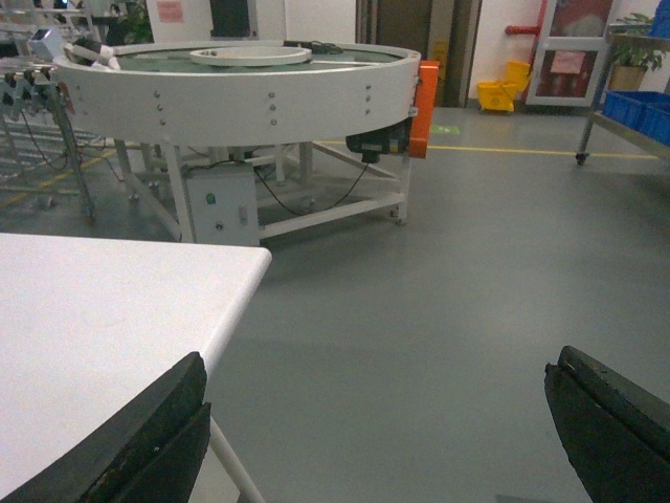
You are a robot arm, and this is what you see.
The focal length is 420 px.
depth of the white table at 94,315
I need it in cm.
Approximately 45.0 cm.
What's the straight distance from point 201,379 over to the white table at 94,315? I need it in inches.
Looks like 16.6 in.
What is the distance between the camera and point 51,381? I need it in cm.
Close to 37.3 cm.
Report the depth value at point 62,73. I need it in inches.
Its depth is about 63.6 in.
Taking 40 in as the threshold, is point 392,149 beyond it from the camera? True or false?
True.
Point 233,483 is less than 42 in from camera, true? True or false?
True.
